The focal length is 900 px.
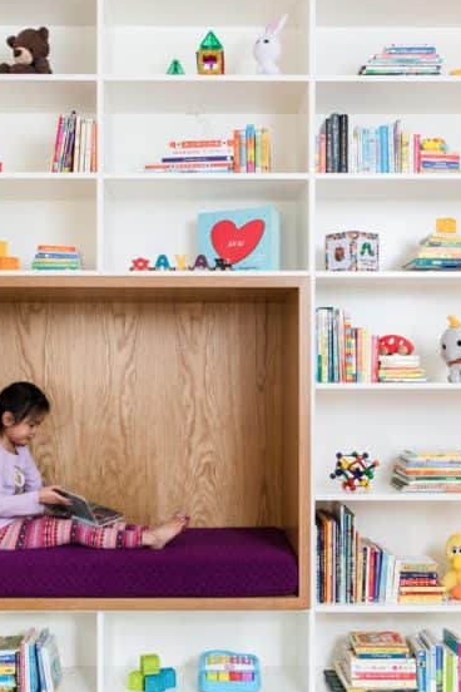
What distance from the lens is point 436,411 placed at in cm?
332

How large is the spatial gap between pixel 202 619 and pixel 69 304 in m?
1.26

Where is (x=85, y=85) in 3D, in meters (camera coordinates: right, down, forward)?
(-0.49, -0.87, 3.03)

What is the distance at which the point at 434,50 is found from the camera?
3.03 m

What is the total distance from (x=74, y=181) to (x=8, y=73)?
1.40ft

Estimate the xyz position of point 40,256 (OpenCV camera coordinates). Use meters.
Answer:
(-0.63, -0.29, 2.95)

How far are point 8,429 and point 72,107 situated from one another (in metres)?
1.17

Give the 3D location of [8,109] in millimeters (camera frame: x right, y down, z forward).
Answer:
(-809, -857, 3273)

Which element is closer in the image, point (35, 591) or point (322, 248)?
point (35, 591)

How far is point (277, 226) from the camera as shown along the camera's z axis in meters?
3.08

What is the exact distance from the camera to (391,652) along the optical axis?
2920 mm

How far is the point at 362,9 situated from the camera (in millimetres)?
3169

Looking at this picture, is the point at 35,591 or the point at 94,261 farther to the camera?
the point at 94,261

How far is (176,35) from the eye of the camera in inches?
131

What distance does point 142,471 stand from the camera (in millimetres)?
3307

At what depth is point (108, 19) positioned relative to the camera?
3.21 metres

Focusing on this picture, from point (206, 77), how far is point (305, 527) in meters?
1.48

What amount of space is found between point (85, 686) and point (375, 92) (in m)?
2.26

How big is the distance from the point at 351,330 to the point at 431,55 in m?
0.96

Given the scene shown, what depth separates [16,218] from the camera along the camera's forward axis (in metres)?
3.29
